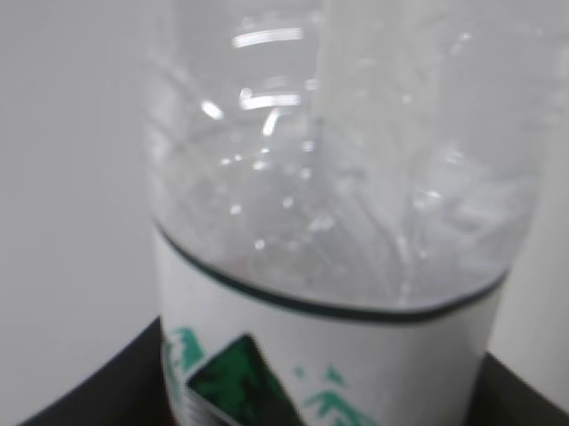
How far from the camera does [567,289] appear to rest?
0.780ft

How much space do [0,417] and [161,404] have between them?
0.849 feet

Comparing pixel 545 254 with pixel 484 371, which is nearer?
pixel 484 371

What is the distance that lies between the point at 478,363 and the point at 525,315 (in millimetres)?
202

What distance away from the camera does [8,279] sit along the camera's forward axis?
308 millimetres

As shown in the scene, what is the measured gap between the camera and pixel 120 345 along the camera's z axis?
315mm

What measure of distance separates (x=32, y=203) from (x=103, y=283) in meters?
0.064

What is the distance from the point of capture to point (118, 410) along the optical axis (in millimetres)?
79

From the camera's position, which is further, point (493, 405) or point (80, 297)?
point (80, 297)

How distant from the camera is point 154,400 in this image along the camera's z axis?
3.61 inches

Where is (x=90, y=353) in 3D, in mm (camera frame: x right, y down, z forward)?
(-116, 85, 312)

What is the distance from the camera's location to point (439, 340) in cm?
10.4

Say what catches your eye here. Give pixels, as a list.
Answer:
- bottle [330,229]

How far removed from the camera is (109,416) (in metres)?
0.077

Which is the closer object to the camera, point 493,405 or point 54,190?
point 493,405

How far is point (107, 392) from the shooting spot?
0.083m

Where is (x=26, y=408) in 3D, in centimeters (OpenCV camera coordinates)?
(-15.0, 11.3, 30.3)
